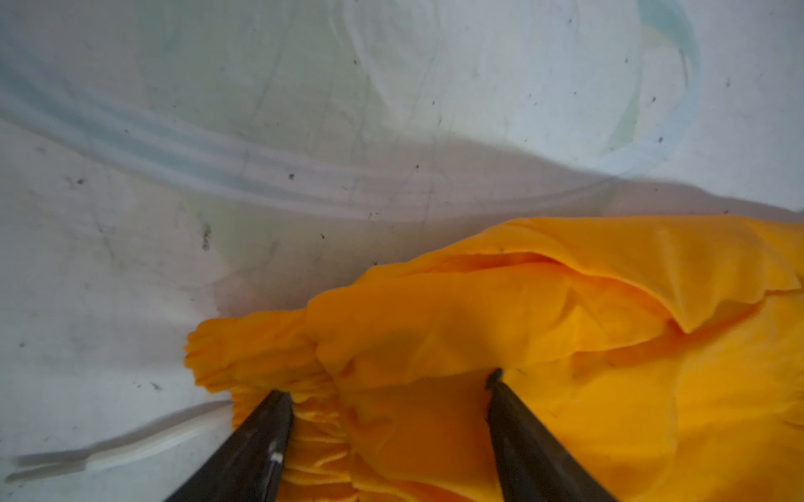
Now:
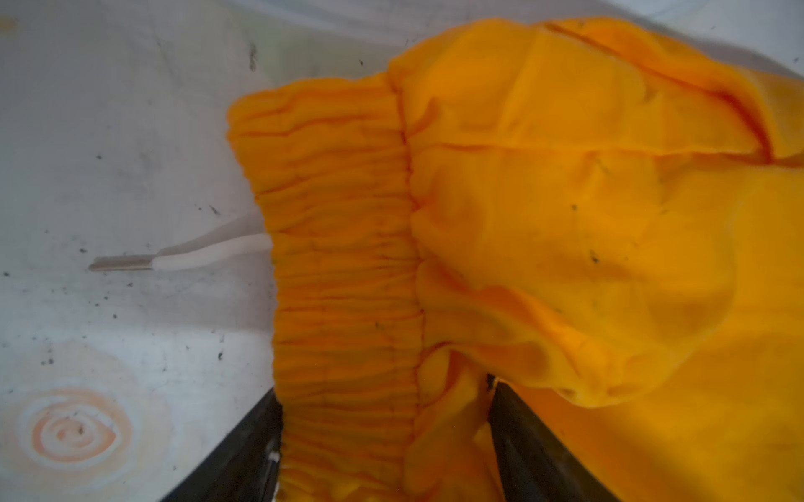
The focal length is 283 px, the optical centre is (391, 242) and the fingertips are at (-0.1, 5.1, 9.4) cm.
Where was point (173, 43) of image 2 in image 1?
[117, 228]
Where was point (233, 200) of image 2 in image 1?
[176, 374]
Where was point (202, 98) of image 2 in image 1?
[147, 279]
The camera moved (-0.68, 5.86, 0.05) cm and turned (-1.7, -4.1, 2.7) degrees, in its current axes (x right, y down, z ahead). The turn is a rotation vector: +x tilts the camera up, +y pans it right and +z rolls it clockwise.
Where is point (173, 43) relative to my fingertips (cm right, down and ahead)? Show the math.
In image 1: (117, 228)
Lens distortion: small
With the camera's turn undone = (117, 228) rotated by (1.7, 4.1, -2.7) degrees = (153, 232)
Disparity in y = 232 − 43 = 189 px
Pixels from centre = 232 − 242 = -10 px
Depth = (focal length × move down − pixels from centre × move ahead) / disparity = (283 × 5.86 − (-10) × 0.05) / 189 = (1658.38 − (-0.5)) / 189 = 1658.88 / 189 = 8.8 cm
Right of the camera ≈ -6.8 cm
Down from the camera ≈ -5.8 cm
Offset = (right, down, depth) − fingertips = (-6.8, -5.8, 8.8) − (-0.1, 5.1, 9.4) = (-6.7, -10.9, -0.6) cm
Would closing now pinch that exact spot? no
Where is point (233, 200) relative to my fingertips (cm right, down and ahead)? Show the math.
In image 1: (176, 374)
Lens distortion: small
With the camera's turn undone = (176, 374) rotated by (1.7, 4.1, -2.7) degrees = (215, 367)
Disparity in y = 367 − 200 = 167 px
Pixels from centre = 367 − 242 = 125 px
Depth = (focal length × move down − pixels from centre × move ahead) / disparity = (283 × 5.86 − 125 × 0.05) / 167 = (1658.38 − 6.25) / 167 = 1652.13 / 167 = 9.9 cm
Right of the camera ≈ -5.5 cm
Down from the camera ≈ -1.3 cm
Offset = (right, down, depth) − fingertips = (-5.5, -1.3, 9.9) − (-0.1, 5.1, 9.4) = (-5.4, -6.4, 0.5) cm
Would closing now pinch that exact spot? no
